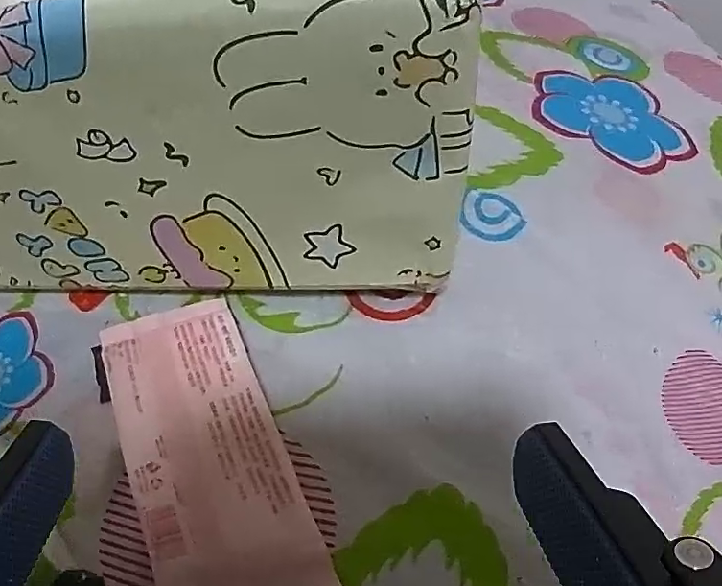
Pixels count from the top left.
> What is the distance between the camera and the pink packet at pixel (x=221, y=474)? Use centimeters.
13.3
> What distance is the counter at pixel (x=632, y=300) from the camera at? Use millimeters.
177
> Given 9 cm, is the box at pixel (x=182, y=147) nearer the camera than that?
nope
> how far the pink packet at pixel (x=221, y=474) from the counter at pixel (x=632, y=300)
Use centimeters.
13.4
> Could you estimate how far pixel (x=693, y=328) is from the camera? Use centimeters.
17.0
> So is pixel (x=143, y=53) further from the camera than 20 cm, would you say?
nope
